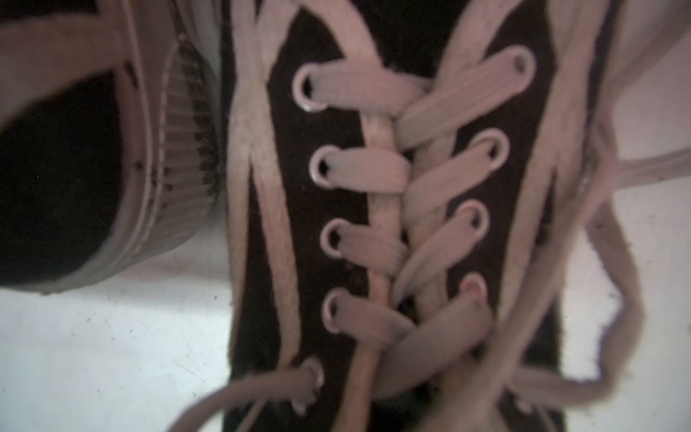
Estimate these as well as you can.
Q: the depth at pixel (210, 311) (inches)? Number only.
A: 5.0
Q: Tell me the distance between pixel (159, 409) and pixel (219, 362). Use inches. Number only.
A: 2.3
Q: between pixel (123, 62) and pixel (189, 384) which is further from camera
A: pixel (189, 384)
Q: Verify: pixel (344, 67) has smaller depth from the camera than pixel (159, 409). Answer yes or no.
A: yes
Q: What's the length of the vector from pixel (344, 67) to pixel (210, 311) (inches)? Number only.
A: 4.9
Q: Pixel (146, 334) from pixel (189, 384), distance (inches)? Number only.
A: 1.5
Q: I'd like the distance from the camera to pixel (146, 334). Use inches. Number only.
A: 5.2
